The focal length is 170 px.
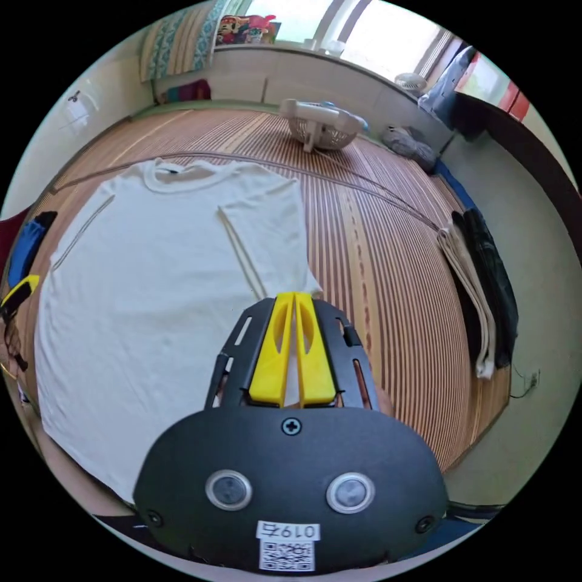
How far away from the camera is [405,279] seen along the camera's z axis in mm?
403

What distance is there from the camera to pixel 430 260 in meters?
0.485

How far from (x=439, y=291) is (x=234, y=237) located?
0.621m

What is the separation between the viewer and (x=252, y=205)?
36.4 centimetres

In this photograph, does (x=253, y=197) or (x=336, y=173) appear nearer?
(x=253, y=197)

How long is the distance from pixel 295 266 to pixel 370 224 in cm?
31.7

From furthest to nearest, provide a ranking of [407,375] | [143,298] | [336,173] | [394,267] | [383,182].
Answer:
[383,182] > [336,173] > [394,267] > [407,375] > [143,298]

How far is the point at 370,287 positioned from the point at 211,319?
0.336 m

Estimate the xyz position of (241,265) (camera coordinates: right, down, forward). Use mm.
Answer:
(-95, -54, 310)

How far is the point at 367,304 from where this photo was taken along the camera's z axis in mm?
346

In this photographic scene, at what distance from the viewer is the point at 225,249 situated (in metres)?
0.315

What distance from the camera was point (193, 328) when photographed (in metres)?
0.254

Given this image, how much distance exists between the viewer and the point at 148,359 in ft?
0.707

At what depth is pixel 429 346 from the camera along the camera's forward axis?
1.123 feet

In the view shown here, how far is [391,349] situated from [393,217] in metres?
0.473

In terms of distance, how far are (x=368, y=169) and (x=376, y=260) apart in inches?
25.36

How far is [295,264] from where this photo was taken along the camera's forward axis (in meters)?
0.321

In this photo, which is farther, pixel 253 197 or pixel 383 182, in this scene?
pixel 383 182

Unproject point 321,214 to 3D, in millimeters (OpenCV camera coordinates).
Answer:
(78, -212, 424)

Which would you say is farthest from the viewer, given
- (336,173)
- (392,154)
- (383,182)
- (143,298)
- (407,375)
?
(392,154)

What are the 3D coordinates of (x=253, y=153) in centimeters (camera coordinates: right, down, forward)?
(-14.6, -52.5, 49.9)

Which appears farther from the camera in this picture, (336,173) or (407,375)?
(336,173)

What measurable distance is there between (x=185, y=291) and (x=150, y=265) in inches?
4.05
